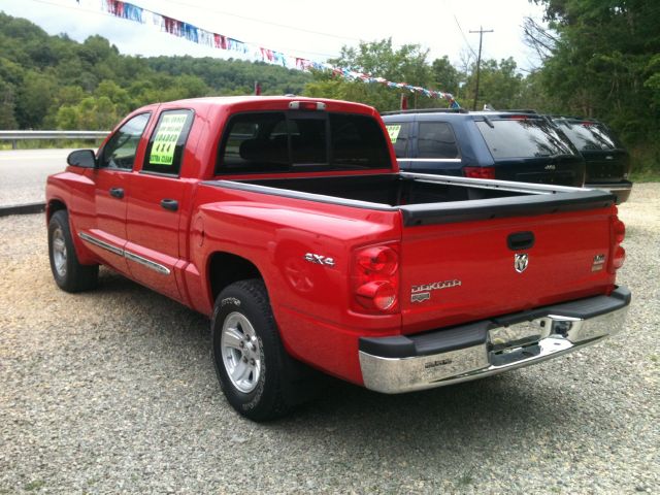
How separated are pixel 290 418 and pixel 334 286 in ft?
3.64

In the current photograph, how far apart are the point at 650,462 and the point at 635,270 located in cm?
452

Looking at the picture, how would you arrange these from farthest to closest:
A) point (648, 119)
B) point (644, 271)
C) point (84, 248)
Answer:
point (648, 119) → point (644, 271) → point (84, 248)

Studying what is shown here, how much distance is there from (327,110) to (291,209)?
1632mm

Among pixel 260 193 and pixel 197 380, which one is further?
pixel 197 380

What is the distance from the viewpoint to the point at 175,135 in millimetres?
4367

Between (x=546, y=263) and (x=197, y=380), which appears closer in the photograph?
(x=546, y=263)

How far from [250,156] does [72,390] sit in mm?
1855

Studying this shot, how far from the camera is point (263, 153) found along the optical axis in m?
4.34

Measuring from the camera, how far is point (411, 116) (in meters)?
8.13

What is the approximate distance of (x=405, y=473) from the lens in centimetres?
299

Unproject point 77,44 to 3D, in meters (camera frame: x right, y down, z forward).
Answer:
(-24.74, -19.88, 61.94)

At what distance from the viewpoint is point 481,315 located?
300 centimetres

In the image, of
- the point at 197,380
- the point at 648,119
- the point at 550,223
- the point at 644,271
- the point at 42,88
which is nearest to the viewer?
the point at 550,223

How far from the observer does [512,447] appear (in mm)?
3260

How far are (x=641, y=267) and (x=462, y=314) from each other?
208 inches

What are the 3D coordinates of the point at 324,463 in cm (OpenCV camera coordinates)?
(-3, 105, 308)

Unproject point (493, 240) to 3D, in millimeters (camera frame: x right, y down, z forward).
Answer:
(766, -31, 2957)

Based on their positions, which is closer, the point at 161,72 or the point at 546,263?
the point at 546,263

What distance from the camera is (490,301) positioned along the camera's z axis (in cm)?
300

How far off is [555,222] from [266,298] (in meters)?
1.53

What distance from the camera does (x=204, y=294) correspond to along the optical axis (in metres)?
3.91

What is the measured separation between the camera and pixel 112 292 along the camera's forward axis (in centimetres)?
602
